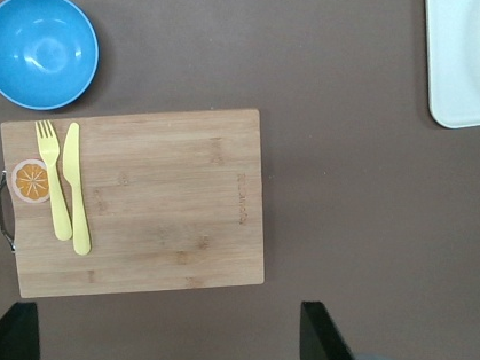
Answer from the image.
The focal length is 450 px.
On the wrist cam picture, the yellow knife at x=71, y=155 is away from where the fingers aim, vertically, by 1.2 cm up.
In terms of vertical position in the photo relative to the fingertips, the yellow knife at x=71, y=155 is further up.
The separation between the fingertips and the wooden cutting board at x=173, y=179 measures 41.1 cm.
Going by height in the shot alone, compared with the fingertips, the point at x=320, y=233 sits higher.
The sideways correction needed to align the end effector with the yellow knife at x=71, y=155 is 15.2 cm to the left.
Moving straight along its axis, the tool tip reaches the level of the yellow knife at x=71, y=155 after 40.2 cm.
